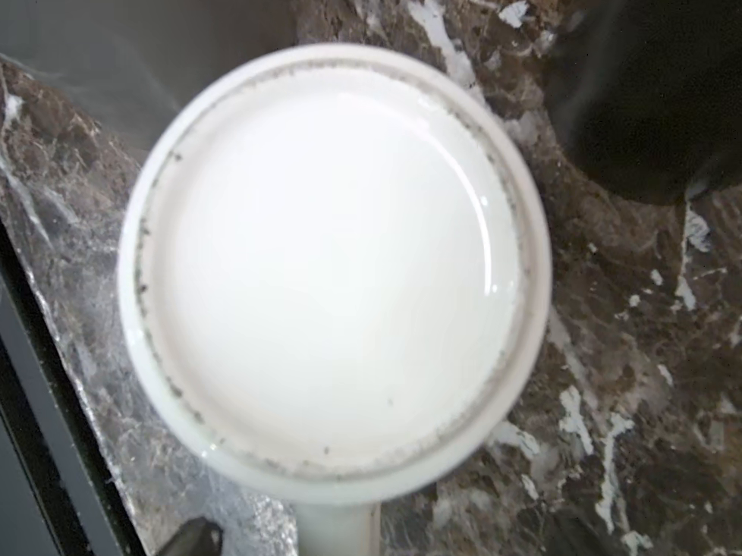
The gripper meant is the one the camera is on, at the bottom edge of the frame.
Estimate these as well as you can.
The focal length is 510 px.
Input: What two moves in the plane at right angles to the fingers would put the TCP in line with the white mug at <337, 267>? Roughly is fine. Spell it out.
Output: Left one centimetre, up five centimetres.
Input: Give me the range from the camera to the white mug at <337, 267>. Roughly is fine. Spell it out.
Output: Nine centimetres.
